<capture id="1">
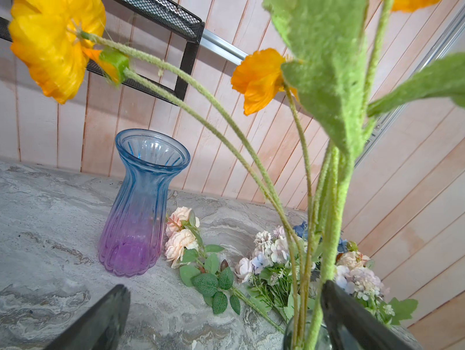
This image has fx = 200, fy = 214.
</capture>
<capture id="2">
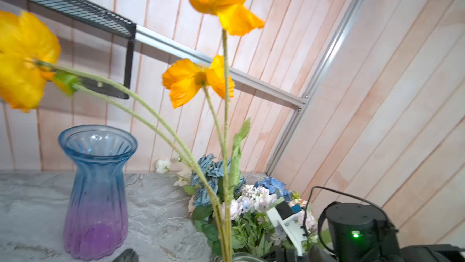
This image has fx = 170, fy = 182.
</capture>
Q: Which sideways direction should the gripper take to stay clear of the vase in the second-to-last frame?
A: right
